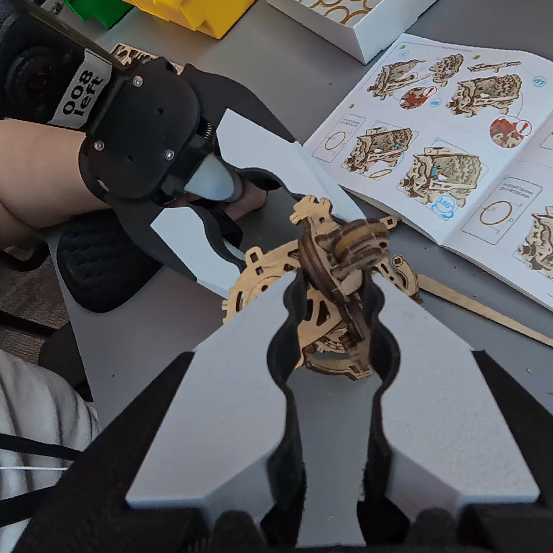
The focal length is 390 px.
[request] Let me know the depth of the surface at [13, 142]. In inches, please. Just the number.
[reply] 15.3
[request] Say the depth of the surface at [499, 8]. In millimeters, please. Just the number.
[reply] 290
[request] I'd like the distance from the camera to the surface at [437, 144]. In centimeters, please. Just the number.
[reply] 25.1
